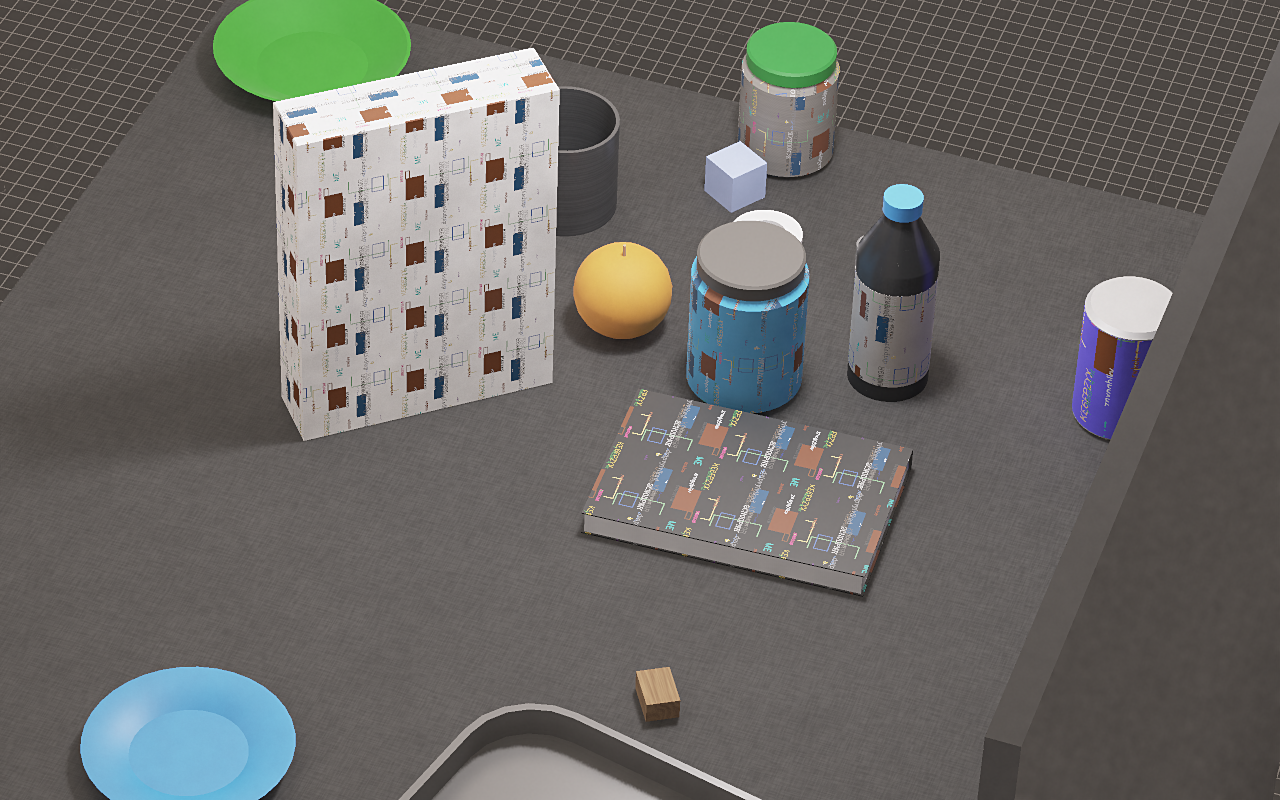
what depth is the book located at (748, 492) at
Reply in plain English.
It's about 3.30 m away.

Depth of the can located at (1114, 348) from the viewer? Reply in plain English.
Roughly 3.33 m.

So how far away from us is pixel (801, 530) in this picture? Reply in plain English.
The depth is 3.27 m.

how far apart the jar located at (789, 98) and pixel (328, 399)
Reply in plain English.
Best guess: 0.48 m.

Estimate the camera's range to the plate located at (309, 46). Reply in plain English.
It's 3.73 m away.

